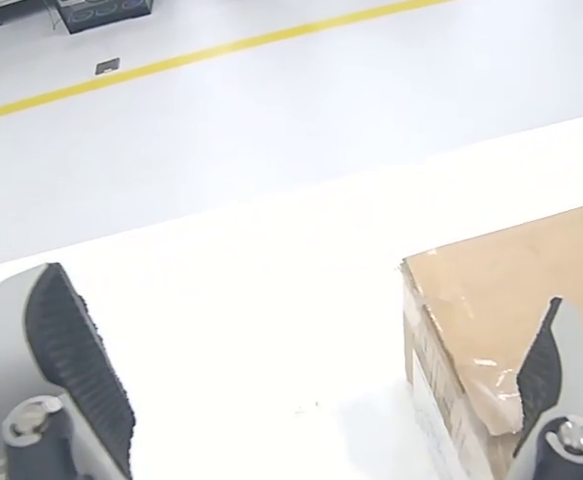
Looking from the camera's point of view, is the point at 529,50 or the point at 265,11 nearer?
the point at 529,50

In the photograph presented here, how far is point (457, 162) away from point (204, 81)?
1615 mm

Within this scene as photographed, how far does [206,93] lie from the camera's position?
190.9 cm

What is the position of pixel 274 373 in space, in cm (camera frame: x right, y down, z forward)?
(-1.5, 12.2, 42.2)

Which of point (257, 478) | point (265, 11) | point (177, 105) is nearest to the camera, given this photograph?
point (257, 478)

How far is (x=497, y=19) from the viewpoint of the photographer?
6.307 ft

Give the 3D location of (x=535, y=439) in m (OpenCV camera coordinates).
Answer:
(0.045, 0.037, 0.082)

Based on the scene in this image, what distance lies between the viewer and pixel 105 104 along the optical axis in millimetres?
1991

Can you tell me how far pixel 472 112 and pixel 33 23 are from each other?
8.223 ft

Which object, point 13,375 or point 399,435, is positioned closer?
point 13,375

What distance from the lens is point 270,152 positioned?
62.96 inches

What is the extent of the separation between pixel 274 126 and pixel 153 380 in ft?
4.488

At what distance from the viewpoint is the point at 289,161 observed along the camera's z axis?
5.105 feet

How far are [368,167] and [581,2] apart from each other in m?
1.298

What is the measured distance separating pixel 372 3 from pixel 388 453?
2229 mm

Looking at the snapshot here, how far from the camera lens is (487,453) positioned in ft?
0.644

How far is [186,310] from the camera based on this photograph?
0.490 m

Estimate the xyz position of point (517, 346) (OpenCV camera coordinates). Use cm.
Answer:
(11.3, 5.3, 22.4)

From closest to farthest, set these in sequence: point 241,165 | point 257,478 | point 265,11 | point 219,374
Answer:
point 257,478, point 219,374, point 241,165, point 265,11

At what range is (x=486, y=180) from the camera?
0.526 meters

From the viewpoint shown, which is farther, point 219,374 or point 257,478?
point 219,374

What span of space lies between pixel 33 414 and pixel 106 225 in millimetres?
1531

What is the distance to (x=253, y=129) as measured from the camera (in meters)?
1.703
